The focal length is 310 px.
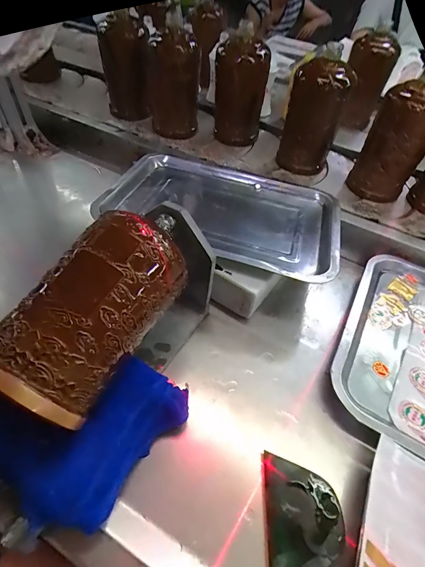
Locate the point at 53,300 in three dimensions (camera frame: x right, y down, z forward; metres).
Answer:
(-0.104, 0.011, 0.202)

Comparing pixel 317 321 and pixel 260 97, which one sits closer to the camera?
pixel 317 321

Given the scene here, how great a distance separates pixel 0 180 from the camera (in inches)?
20.31

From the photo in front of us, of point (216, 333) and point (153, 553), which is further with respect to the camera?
point (216, 333)

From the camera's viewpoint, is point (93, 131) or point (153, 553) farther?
point (93, 131)

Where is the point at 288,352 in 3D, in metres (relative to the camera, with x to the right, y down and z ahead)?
(0.085, 0.077, 0.343)

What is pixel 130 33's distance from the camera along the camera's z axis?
520 millimetres

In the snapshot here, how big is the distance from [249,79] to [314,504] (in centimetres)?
55.4

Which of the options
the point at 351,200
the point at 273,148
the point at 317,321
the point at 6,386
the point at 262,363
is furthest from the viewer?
the point at 273,148

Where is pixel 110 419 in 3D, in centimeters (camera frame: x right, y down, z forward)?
(-7.6, 10.1, 22.7)

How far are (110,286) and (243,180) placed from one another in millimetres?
317

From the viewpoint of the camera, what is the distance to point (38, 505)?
19.5 cm

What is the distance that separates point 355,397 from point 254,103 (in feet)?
1.589

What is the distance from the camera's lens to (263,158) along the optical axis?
1.860 ft

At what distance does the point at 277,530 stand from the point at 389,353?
0.218 m

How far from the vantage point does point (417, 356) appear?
345mm

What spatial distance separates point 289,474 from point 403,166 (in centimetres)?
44.7

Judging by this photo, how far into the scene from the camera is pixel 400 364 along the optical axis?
0.338m

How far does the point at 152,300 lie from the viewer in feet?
0.751

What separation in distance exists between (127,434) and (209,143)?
52.0 cm

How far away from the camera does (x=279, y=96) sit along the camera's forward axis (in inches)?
29.67

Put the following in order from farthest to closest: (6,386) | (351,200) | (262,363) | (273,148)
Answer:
(273,148)
(351,200)
(262,363)
(6,386)

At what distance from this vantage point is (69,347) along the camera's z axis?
194mm
